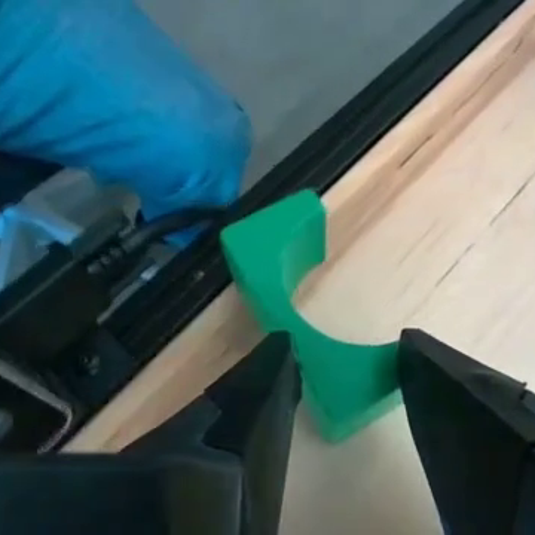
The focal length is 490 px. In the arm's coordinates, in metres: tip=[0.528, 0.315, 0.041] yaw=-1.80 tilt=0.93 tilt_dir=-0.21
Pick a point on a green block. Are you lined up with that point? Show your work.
Green block: at (274, 242)
Going straight down, the gripper lands at: (351, 359)
Offset right in the picture ≈ -0.018 m
Offset up in the picture ≈ 0.031 m
Picture right, in the arm's axes = (cos(yaw), sin(yaw)) = (cos(-1.80), sin(-1.80)) = (-0.227, -0.974)
Picture up, in the arm's axes = (-sin(yaw), cos(yaw)) = (0.974, -0.227)
Move = offset right * picture right + offset up * picture up = -0.018 * (-0.227, -0.974) + 0.031 * (0.974, -0.227) = (0.034, 0.010) m
Goal = tip + move = (0.528, 0.315) + (0.034, 0.010) = (0.562, 0.325) m
Distance to move = sqrt(0.034^2 + 0.010^2) = 0.035 m
Lined up (within 0.02 m)? 0.035 >= 0.02, so no
